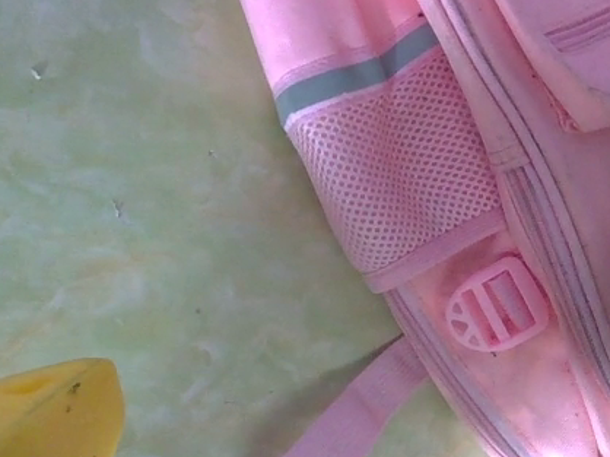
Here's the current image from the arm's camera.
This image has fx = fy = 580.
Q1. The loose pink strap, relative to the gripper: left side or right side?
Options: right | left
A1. left

